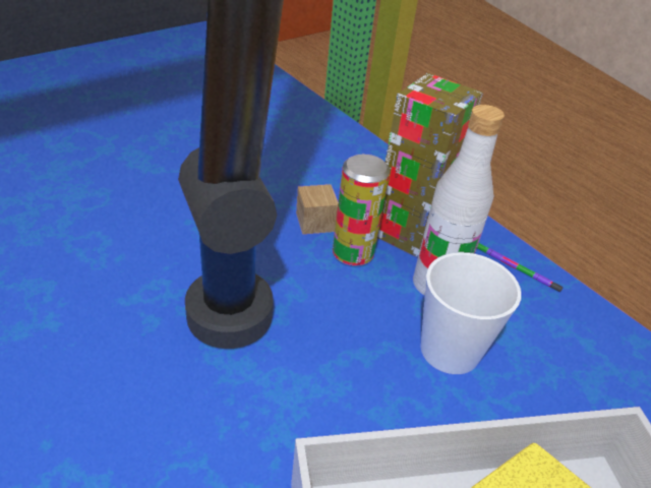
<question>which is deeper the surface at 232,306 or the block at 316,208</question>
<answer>the block at 316,208</answer>
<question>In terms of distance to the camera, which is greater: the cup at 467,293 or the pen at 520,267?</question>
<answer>the pen</answer>
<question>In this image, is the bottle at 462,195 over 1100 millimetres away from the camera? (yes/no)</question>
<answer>no</answer>
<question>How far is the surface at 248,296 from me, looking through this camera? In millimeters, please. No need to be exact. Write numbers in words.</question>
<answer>six hundred twenty millimetres</answer>
